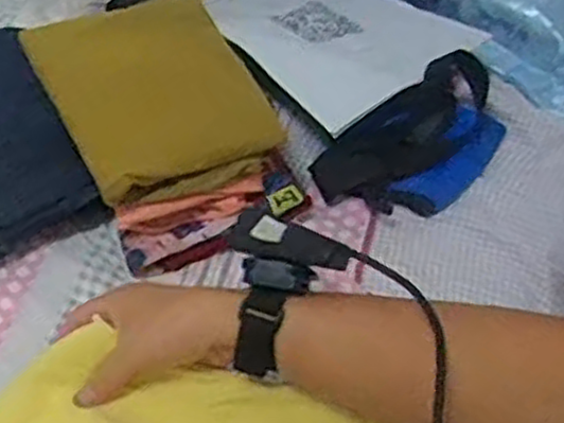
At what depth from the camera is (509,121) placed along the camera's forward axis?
27.28 inches

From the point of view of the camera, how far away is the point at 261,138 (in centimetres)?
61.2

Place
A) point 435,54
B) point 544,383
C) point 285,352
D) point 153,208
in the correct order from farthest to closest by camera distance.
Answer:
1. point 435,54
2. point 153,208
3. point 285,352
4. point 544,383

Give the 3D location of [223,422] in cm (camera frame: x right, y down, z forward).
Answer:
(-3.6, 13.1, 49.0)

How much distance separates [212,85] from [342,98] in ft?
0.406

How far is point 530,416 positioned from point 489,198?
29.6cm

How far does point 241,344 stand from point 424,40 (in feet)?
1.251

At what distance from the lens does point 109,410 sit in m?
0.493

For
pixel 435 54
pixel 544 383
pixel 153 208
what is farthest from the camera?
pixel 435 54

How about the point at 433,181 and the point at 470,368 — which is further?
the point at 433,181

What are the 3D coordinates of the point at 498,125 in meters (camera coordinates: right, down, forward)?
(0.194, -0.077, 0.686)

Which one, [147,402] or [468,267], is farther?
[468,267]

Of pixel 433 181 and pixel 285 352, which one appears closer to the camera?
pixel 285 352

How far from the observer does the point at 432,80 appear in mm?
690

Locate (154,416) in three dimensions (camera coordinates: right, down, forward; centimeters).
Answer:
(-7.8, 12.6, 49.1)

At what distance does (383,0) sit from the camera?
0.788 metres

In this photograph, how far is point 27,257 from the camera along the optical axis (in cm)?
62.8

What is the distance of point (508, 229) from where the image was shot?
0.641m

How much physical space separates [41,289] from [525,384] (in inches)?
14.58

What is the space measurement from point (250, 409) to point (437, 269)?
201mm

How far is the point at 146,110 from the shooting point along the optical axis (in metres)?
0.611

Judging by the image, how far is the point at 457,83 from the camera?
2.255 ft

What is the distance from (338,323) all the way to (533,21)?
41.9 cm
